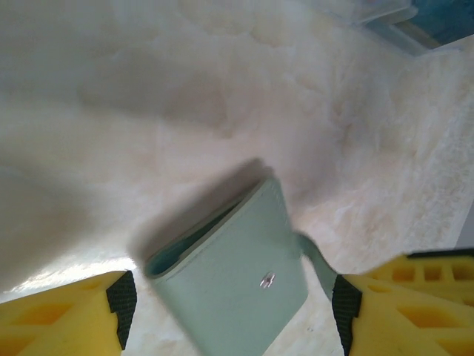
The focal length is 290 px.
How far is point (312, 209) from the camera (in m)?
0.195
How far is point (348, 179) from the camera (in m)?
0.214
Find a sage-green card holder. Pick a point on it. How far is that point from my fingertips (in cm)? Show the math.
Where the fingertips would meet: pixel (234, 287), depth: about 9.4 cm
Sage-green card holder: pixel (229, 279), depth: about 13.7 cm
Forward = object depth - fingertip depth = 13.7 - 9.4 = 4.3 cm
Right of the fingertips: about -0.2 cm
Down from the fingertips: about 1.2 cm
Total distance = sqrt(forward^2 + right^2 + down^2) = sqrt(4.3^2 + (-0.2)^2 + 1.2^2) = 4.5 cm
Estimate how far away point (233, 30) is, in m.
0.118
